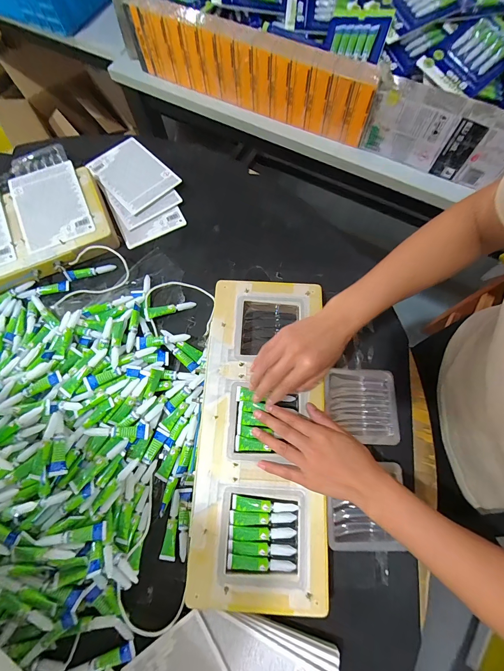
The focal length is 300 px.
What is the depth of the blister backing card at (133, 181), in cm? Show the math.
Endpoints: (111, 148), (159, 199)
Real size ≈ 13.6 cm
Apparent size = √((159 − 111)² + (199 − 148)²) = 70 px
Depth = focal length × real size / apparent size = 300 × 13.6 / 70 = 58.3 cm
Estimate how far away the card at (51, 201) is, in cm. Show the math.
Endpoints: (37, 170), (62, 245)
Real size ≈ 13.9 cm
Apparent size = √((62 − 37)² + (245 − 170)²) = 79 px
Depth = focal length × real size / apparent size = 300 × 13.9 / 79 = 52.8 cm
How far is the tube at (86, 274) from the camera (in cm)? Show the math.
Endpoints: (63, 275), (116, 268)
Real size ≈ 9.3 cm
Apparent size = √((116 − 63)² + (275 − 268)²) = 53 px
Depth = focal length × real size / apparent size = 300 × 9.3 / 53 = 52.6 cm
